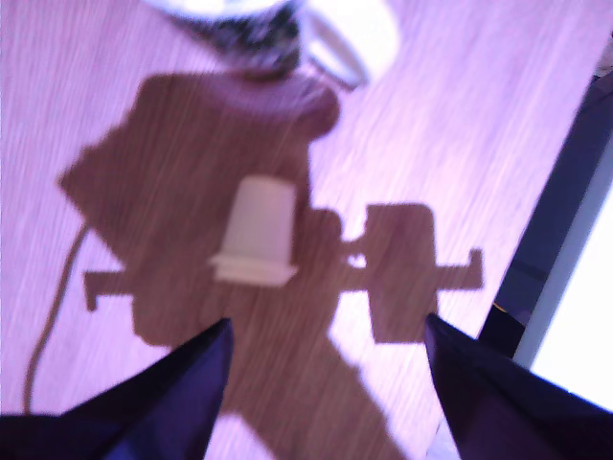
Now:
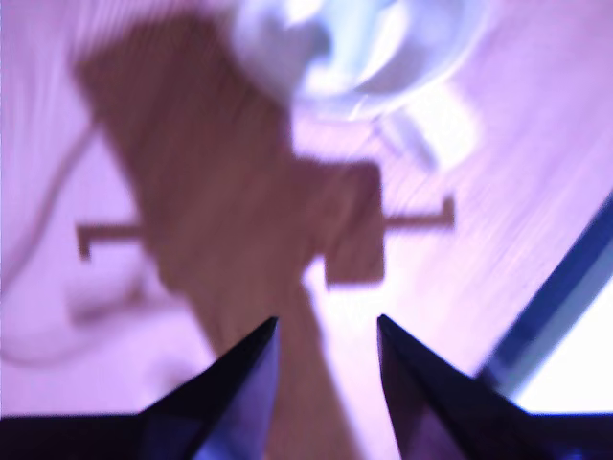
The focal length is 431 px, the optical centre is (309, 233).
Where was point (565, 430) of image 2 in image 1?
on the gripper
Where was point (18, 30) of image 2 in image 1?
out of view
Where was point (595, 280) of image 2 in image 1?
[596, 184]
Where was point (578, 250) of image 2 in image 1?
[569, 155]
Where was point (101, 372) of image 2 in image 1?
[84, 387]
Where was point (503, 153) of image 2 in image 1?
[459, 68]
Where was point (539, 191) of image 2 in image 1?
[508, 99]
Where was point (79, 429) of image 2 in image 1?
on the gripper
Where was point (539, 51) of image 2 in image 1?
out of view
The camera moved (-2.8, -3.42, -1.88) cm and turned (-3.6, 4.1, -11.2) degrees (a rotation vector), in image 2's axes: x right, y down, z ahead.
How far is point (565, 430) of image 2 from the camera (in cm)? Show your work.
In image 1: it moves with the camera, so can't triangulate
Estimated depth ≈ 5.3 cm
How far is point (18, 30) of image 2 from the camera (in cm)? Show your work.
In image 1: out of view, so can't triangulate
Estimated depth ≈ 20.9 cm
